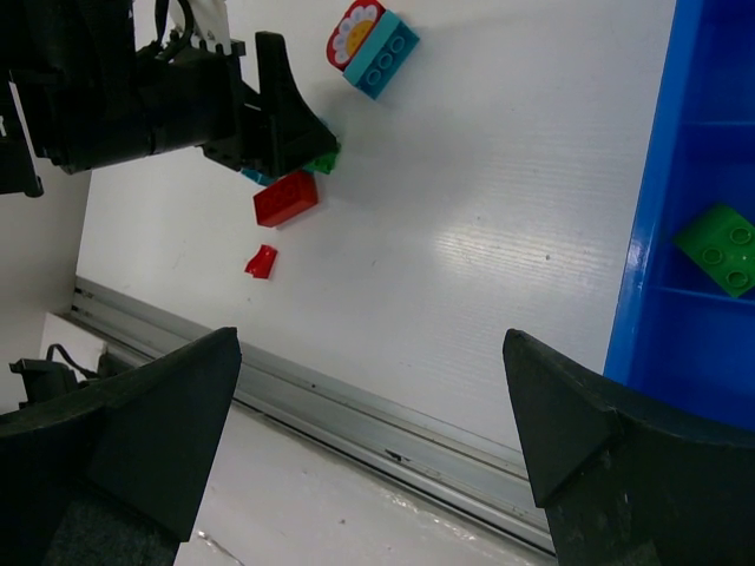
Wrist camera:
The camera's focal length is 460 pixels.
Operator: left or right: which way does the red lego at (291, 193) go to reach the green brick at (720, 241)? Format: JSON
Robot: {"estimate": "right"}
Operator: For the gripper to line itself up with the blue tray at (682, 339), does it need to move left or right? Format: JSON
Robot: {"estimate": "right"}
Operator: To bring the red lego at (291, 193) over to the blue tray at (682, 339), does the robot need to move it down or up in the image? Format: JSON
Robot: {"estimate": "down"}
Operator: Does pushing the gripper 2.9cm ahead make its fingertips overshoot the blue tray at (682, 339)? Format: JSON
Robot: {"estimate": false}
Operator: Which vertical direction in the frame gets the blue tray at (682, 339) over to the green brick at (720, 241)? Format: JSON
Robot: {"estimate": "up"}
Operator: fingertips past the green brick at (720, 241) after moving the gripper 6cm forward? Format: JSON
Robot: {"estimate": false}
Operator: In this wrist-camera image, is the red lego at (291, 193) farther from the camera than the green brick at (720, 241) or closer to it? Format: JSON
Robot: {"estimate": "farther"}
